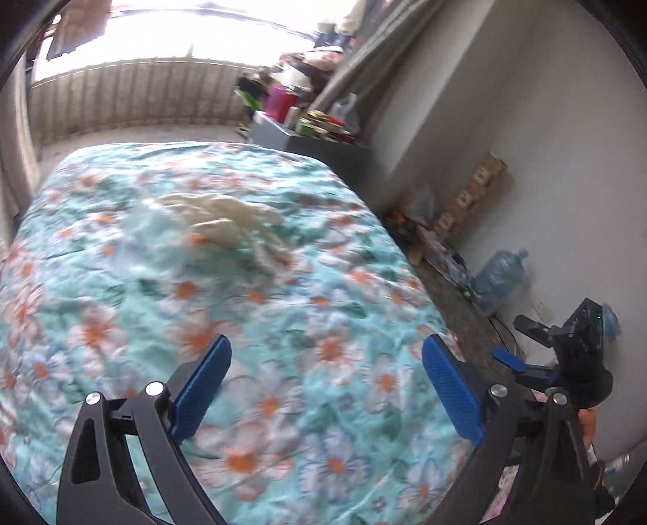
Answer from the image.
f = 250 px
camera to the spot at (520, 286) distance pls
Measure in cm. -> Roughly 137.6 cm
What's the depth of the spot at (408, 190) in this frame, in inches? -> Roughly 62.7 in
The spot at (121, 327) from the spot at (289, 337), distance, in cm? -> Roughly 17.0 cm
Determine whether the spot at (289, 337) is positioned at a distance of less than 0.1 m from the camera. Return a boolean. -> False
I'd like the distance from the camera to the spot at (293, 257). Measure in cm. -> Roughly 32.0 cm
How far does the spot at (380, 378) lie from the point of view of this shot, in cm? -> Roughly 25.1 cm
